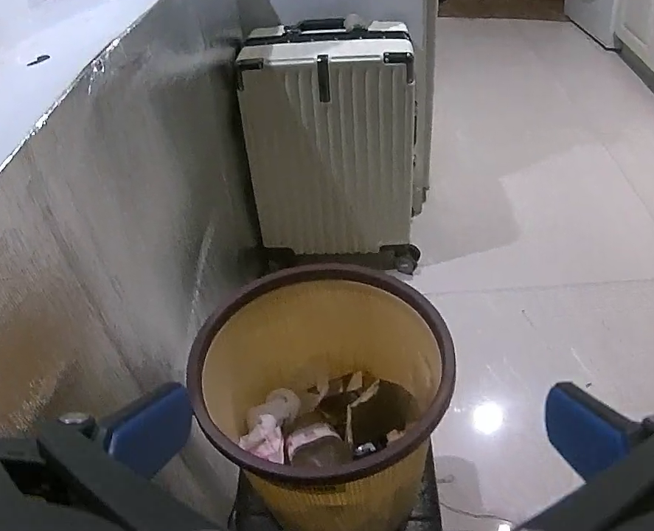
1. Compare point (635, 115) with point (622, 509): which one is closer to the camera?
point (622, 509)
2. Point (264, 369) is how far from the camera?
24.2 inches
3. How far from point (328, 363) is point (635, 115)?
68.9 inches
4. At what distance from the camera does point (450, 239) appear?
53.2 inches
